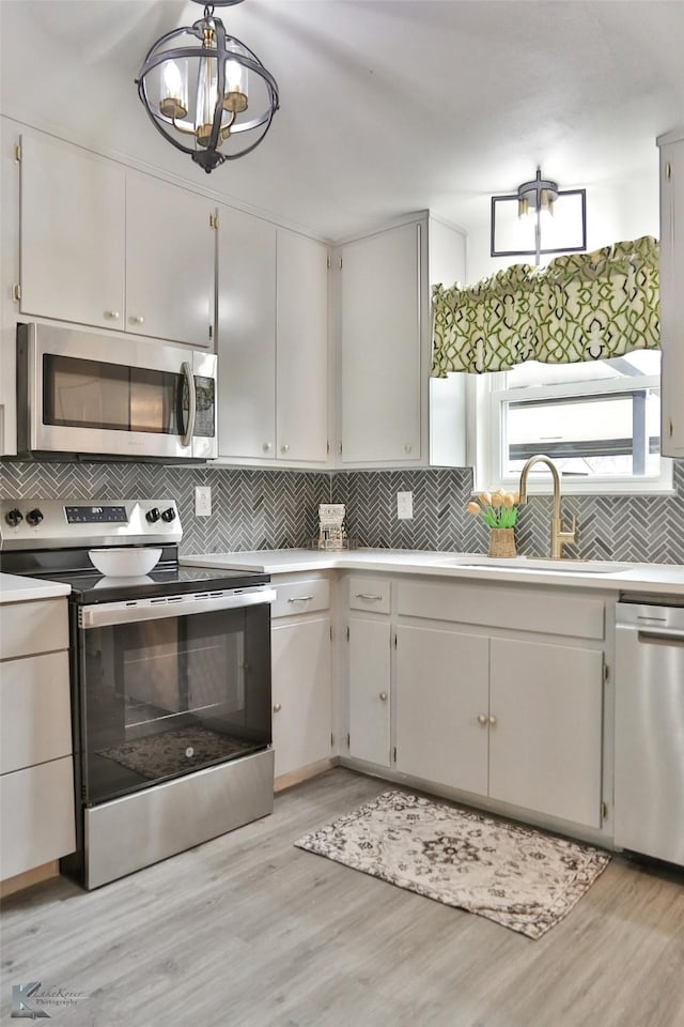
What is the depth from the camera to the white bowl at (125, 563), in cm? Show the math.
Edge pixels: (89, 558), (161, 556)
Physical size parallel to the image plane ≈ 24.3 cm
Apparent size = √((161 - 89)² + (558 - 556)²) = 72 px
Focal length ≈ 720 px
Distance = focal length · physical size / apparent size = 720 · 24.3 / 72 = 243.0 cm
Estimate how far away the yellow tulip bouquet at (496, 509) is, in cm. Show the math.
Edge pixels: (466, 507), (519, 507)
Physical size parallel to the image plane ≈ 22.3 cm
Apparent size = 519 - 466 = 53 px
Distance = focal length · physical size / apparent size = 720 · 22.3 / 53 = 302.9 cm
